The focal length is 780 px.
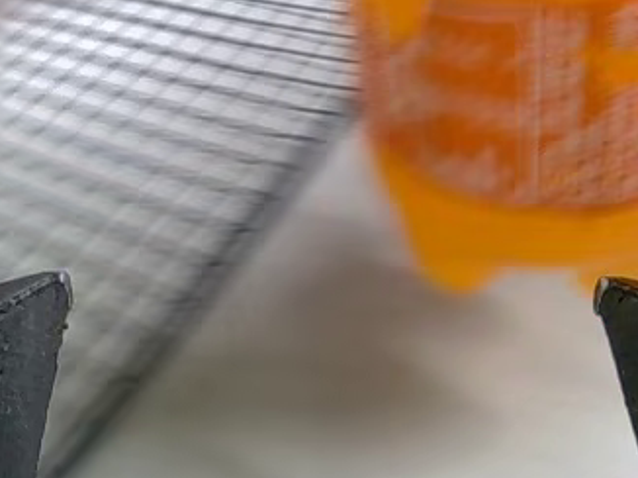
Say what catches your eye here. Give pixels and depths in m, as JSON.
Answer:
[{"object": "bottle", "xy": [558, 61], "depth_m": 0.095}]

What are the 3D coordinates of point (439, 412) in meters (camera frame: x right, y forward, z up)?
(0.023, 0.154, -0.034)

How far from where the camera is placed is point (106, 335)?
0.590ft

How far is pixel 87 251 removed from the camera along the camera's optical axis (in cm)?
20.0

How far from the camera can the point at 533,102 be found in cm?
9.9

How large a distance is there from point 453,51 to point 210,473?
0.315 feet

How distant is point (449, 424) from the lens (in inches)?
5.99

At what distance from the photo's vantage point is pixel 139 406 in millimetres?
164

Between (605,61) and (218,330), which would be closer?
(605,61)

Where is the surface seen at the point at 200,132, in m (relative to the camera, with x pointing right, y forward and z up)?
(-0.036, 0.231, 0.032)

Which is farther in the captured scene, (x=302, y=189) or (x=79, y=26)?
(x=79, y=26)

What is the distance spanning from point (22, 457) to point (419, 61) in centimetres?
6.8

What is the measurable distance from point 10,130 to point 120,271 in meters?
0.079

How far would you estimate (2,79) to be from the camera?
0.855 ft

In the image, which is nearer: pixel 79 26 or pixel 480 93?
pixel 480 93

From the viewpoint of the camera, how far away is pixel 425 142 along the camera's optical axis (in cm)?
11.1

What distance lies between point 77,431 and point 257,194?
0.078m

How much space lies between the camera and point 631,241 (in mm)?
118
